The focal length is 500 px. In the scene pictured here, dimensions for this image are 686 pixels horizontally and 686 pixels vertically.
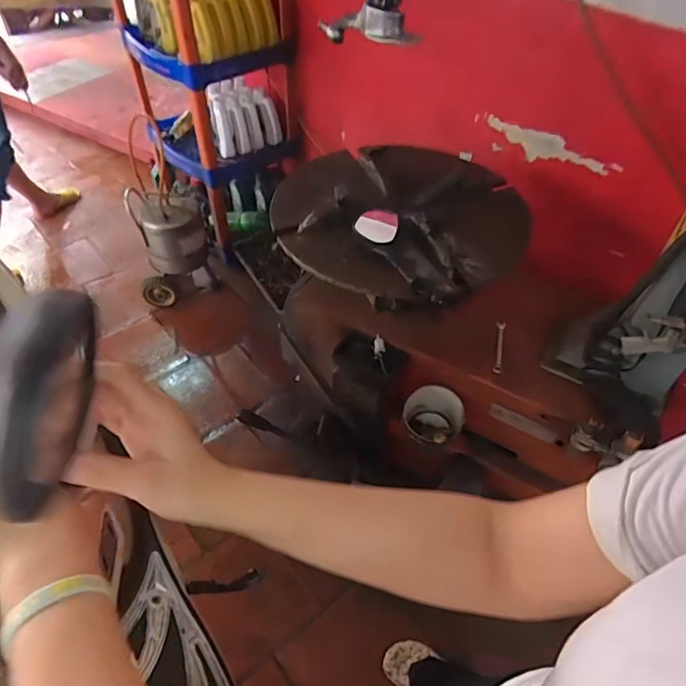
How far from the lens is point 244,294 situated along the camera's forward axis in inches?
80.29

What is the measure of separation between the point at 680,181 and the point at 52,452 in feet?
4.373

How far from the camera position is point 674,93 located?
39.81 inches

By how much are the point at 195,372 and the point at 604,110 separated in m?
1.369

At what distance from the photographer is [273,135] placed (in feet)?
6.867

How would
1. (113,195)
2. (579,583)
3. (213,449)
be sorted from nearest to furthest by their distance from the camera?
(579,583)
(213,449)
(113,195)

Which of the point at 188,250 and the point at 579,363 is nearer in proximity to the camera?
the point at 579,363

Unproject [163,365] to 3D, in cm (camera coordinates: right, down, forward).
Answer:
(-61.6, 7.9, 173.1)

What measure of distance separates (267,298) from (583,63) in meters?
1.276

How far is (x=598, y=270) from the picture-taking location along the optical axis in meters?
1.265

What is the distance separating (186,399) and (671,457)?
5.095 feet

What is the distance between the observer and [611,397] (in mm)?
990

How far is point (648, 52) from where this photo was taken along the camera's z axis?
979mm

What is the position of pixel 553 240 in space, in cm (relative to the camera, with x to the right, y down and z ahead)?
(50.6, -24.7, 121.0)

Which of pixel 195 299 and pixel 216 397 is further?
pixel 195 299

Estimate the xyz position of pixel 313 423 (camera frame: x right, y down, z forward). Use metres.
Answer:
(-0.082, 0.228, 1.422)

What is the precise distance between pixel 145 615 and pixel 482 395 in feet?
2.521

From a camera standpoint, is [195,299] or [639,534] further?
[195,299]

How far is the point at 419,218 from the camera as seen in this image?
0.983 meters

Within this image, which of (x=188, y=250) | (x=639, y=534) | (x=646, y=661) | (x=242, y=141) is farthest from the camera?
(x=242, y=141)

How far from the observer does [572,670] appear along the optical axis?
0.931ft

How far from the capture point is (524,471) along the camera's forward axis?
1.087m

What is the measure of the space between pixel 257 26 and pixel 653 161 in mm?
1619
